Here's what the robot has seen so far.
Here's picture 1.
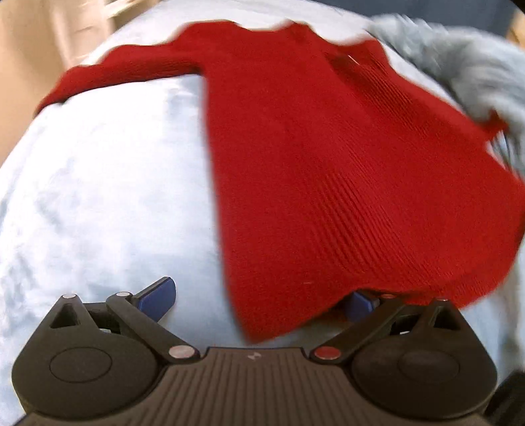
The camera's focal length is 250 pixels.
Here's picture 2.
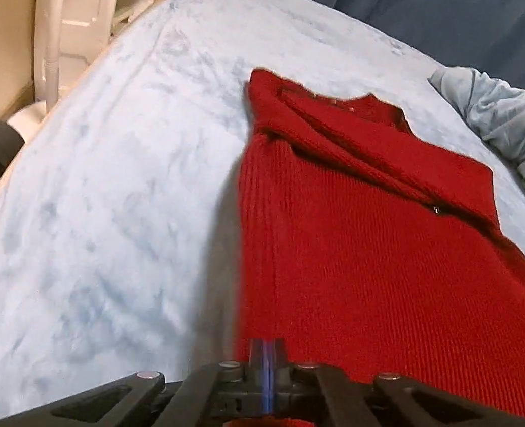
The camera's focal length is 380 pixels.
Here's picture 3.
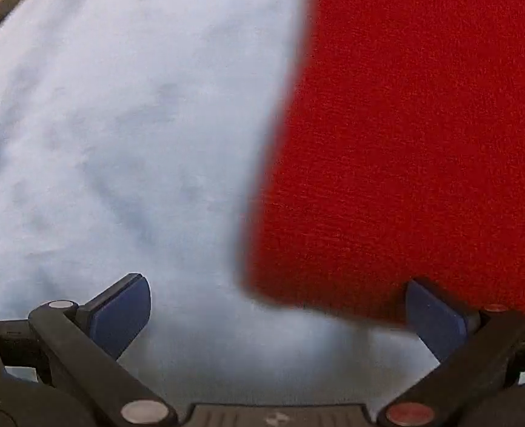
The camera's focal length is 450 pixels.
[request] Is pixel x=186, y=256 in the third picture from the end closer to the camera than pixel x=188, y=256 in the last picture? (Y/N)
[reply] Y
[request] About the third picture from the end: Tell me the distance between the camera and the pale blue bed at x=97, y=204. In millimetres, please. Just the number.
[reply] 166
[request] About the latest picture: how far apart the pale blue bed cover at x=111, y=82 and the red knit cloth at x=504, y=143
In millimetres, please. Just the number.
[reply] 213
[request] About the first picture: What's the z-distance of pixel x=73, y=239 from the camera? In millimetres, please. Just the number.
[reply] 147
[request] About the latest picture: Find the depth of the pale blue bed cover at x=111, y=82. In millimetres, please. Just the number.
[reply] 241
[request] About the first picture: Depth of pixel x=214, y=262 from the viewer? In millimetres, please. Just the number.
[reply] 159
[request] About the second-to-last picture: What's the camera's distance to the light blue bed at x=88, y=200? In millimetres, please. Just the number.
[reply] 330
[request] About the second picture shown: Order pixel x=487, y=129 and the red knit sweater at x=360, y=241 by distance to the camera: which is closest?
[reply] red knit sweater at x=360, y=241
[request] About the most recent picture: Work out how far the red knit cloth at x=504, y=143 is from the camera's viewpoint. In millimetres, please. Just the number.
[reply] 187
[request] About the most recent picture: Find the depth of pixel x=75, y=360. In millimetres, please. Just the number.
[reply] 75
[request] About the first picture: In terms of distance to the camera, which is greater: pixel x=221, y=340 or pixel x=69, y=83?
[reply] pixel x=69, y=83
